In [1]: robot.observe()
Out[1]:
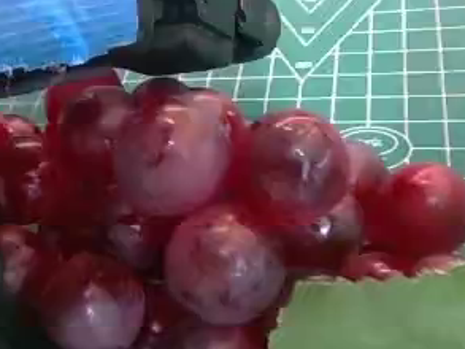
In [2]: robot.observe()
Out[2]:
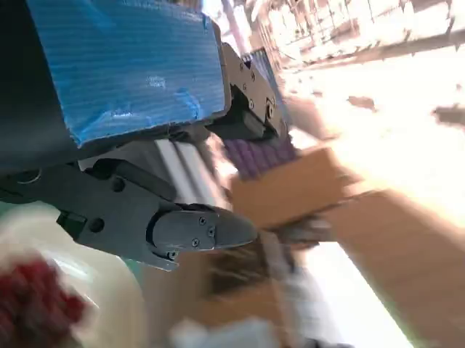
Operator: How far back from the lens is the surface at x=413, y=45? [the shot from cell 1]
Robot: ~204 mm.
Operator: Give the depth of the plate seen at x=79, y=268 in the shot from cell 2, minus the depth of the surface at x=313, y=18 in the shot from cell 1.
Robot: 146 mm.
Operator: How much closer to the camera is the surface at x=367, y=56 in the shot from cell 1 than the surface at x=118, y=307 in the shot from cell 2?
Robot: 188 mm.
